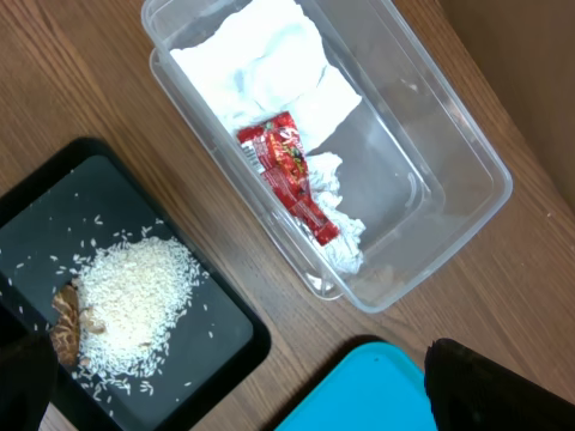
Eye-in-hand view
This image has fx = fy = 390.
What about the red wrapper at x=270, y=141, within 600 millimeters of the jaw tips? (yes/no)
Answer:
yes
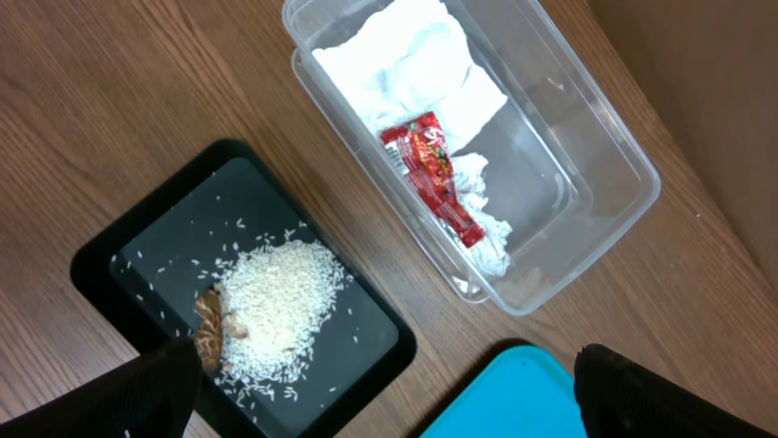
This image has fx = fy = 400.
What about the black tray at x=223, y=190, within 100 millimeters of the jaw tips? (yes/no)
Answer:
no
